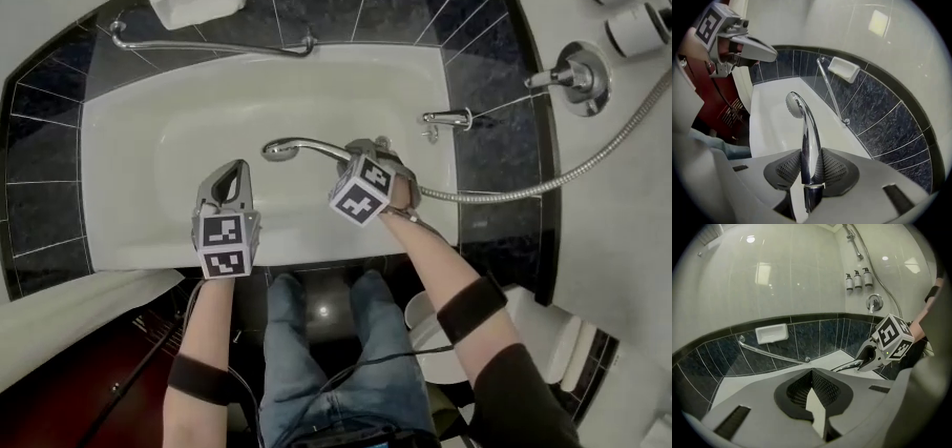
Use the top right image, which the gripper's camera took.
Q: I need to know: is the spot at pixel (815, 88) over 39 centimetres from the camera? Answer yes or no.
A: Yes
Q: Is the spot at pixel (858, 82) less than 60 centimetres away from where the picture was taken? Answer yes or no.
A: Yes
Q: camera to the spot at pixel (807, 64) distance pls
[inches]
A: 28.2
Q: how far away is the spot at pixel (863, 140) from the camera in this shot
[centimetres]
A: 42.4
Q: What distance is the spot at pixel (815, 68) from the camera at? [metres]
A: 0.633
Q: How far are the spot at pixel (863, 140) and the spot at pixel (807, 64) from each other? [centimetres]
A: 99.2
